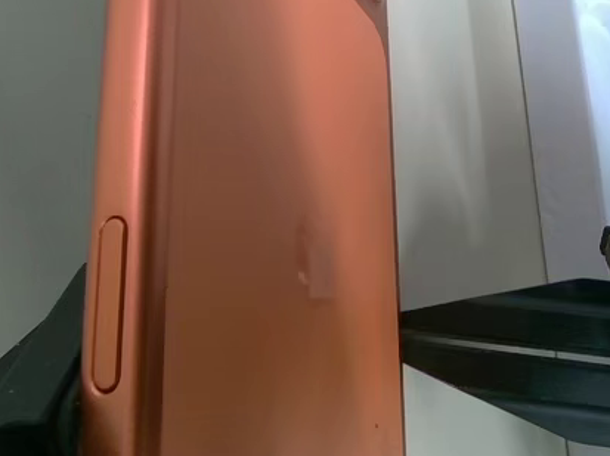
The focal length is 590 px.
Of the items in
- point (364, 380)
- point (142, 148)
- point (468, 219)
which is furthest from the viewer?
point (468, 219)

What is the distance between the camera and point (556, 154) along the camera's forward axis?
0.184m

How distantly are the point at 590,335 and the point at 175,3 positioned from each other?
0.313 feet

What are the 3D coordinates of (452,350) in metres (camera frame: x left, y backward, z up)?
(-0.031, -0.120, -0.025)

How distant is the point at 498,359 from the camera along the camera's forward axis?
116 millimetres

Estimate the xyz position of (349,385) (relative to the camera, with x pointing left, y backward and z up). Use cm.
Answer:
(-0.8, -10.4, -2.8)

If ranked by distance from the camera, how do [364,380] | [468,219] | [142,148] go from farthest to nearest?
[468,219], [364,380], [142,148]

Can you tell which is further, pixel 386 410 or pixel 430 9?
pixel 430 9

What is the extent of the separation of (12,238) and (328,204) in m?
0.053

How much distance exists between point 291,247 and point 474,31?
0.432 ft

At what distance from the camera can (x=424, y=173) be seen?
16.3 centimetres

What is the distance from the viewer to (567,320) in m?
0.111

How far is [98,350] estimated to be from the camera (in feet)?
0.203

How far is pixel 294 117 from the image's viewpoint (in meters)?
0.092

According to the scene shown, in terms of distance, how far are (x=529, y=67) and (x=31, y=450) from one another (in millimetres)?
184

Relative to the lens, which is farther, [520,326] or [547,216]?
[547,216]

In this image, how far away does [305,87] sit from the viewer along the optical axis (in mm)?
97

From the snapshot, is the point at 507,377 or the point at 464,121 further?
the point at 464,121

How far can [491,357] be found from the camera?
117 mm

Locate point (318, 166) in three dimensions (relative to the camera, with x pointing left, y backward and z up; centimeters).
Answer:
(-0.2, -9.9, 1.1)

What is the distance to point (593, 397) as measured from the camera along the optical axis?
109mm

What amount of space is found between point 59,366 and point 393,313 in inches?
2.82
